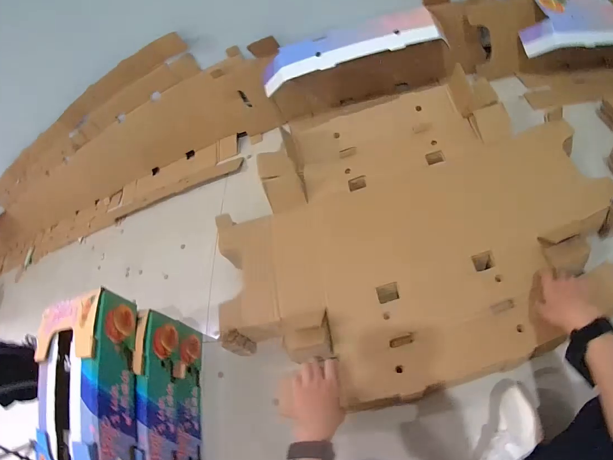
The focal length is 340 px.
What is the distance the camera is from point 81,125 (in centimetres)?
101.9

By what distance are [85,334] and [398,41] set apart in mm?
888

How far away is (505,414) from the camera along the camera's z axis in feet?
1.25

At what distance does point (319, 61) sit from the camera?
2.442 ft

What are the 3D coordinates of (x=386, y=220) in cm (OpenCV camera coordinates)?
(15.4, -1.8, 64.8)

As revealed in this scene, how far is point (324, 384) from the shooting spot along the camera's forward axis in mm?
473

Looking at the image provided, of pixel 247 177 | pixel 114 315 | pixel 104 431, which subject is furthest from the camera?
pixel 247 177

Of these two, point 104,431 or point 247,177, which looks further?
point 247,177

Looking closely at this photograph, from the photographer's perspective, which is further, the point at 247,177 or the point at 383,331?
the point at 247,177

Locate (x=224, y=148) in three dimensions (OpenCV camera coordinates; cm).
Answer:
(-27.4, -26.6, 107.8)

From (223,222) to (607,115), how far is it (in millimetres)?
1016

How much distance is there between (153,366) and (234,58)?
81.0 centimetres

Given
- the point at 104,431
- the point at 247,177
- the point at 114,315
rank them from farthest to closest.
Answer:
the point at 247,177
the point at 114,315
the point at 104,431

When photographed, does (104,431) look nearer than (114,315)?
Yes

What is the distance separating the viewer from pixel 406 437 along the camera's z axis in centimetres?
48.6

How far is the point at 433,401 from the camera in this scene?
0.50m

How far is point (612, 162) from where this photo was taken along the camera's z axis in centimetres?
52.3

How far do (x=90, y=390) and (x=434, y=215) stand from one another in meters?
0.69

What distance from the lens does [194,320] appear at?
0.80 meters

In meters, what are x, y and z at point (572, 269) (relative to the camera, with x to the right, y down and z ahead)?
(0.414, 0.062, 0.412)

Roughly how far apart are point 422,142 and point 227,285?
1.863 ft

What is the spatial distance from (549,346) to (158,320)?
0.69 metres

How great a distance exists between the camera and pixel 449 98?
2.256 ft
